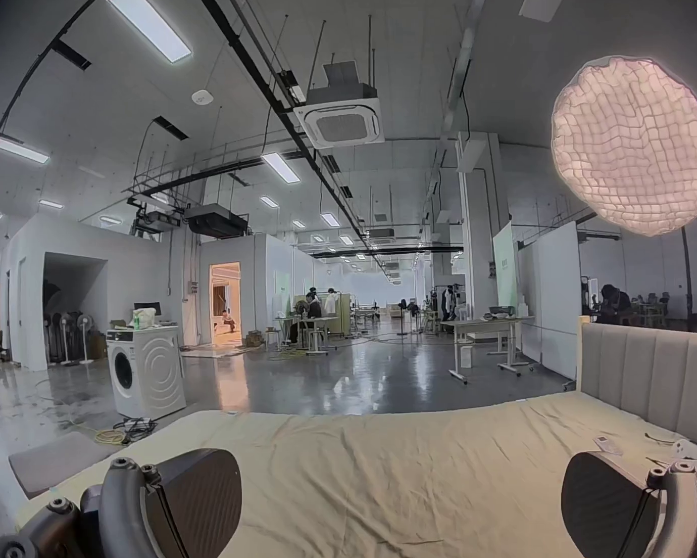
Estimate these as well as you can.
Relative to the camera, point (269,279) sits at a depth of 24.2 feet.
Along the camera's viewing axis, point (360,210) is 29.0 feet out.
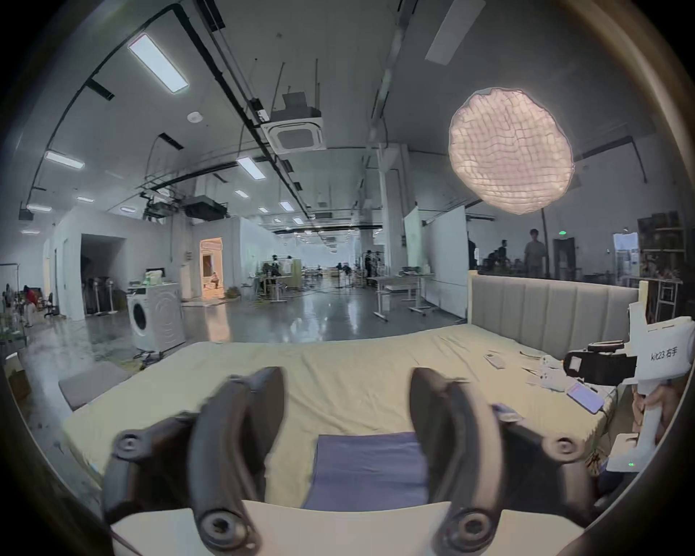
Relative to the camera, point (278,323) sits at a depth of 11.8 feet.
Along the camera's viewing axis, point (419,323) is 10.0 feet out.
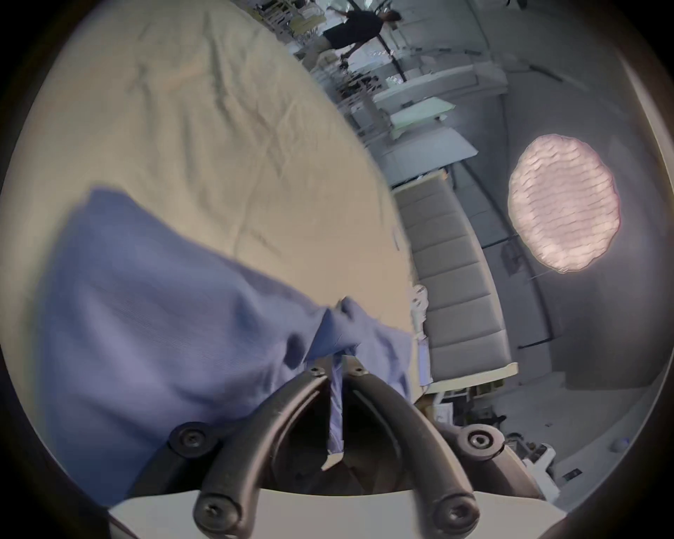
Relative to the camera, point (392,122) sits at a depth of 10.5 feet.
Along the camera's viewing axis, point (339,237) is 1.0 feet out.
